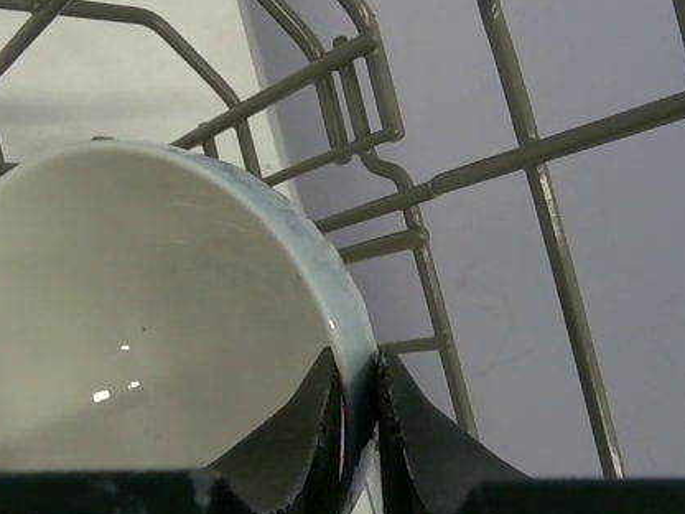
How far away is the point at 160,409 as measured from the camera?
183 millimetres

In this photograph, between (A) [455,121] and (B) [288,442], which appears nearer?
(B) [288,442]

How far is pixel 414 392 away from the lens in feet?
0.373

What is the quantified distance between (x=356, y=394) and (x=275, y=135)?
0.290 metres

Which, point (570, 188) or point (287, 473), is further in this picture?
point (570, 188)

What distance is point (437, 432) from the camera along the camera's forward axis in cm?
9.4

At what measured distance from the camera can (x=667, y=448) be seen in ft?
1.021

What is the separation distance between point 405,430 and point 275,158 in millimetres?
309

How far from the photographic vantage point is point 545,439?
352 mm

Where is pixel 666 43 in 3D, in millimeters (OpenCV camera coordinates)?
(143, -94, 280)

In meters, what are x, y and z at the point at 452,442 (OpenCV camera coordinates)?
(0.015, 0.026, 0.090)

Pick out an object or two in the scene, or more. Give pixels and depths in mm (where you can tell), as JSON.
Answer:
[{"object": "rack wires", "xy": [537, 162]}, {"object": "white bowl", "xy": [125, 327], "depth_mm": 181}]

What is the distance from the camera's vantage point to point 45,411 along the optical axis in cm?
17.7

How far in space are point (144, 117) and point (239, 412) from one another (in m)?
0.174

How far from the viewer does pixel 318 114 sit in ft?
1.285

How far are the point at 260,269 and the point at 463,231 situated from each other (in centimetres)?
22.1

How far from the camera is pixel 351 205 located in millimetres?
403

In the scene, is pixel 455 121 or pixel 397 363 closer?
pixel 397 363
